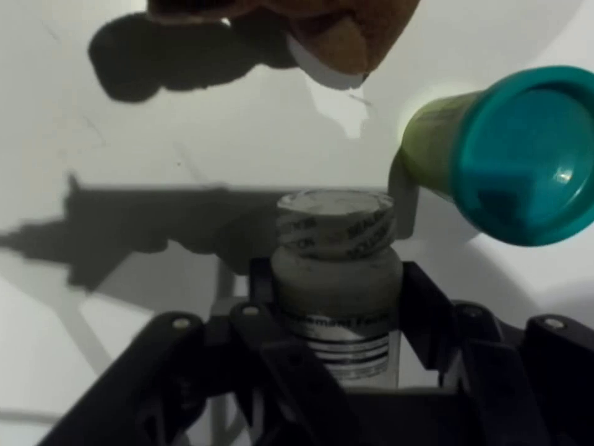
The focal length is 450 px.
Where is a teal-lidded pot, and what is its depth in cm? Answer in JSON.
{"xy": [544, 155], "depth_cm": 13.1}
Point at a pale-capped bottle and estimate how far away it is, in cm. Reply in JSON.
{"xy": [338, 295], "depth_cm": 14.0}
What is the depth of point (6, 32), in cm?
15.6
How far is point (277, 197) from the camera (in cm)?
17.9
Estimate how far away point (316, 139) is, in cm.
17.5
